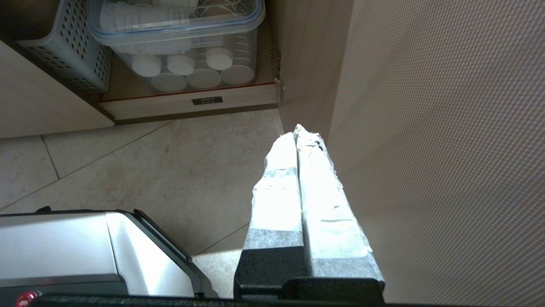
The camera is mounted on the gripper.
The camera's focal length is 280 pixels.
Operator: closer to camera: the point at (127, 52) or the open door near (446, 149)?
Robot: The open door near (446, 149)
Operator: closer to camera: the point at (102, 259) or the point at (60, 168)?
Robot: The point at (102, 259)
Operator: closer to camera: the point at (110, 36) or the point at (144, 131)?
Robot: The point at (110, 36)
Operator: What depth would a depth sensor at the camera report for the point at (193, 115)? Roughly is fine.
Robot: 765 millimeters
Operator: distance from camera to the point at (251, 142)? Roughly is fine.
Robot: 749 millimeters
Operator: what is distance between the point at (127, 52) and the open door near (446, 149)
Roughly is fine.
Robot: 577 millimeters
